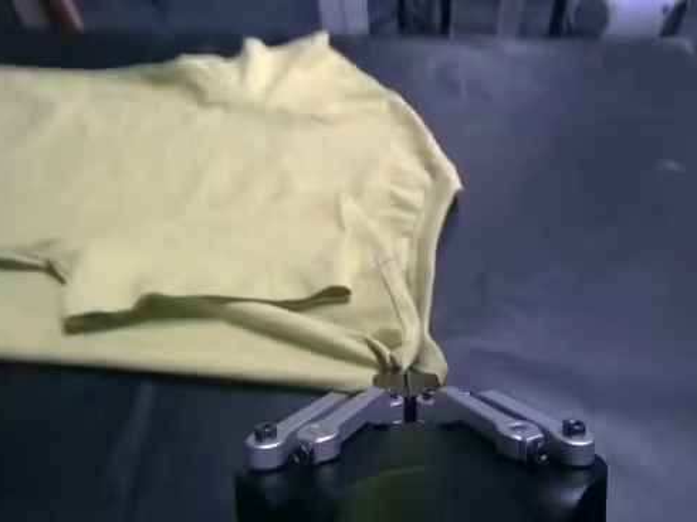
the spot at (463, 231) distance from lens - 0.310 m
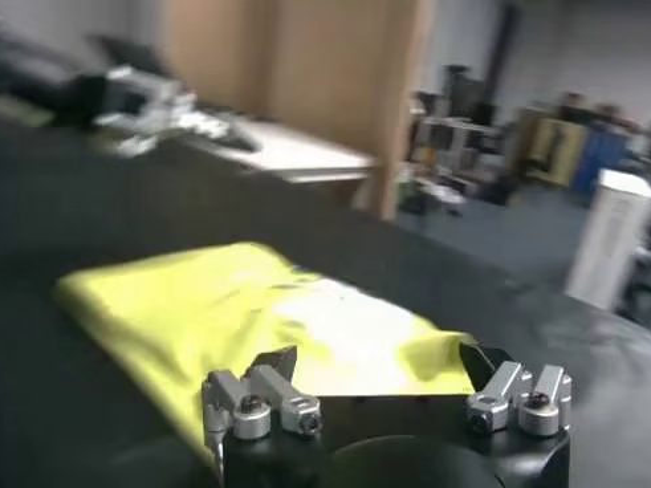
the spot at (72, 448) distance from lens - 0.300 m
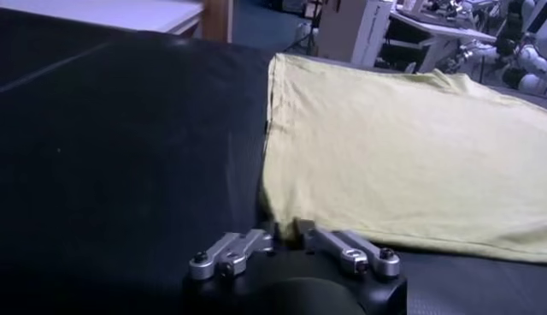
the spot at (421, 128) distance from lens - 0.427 m
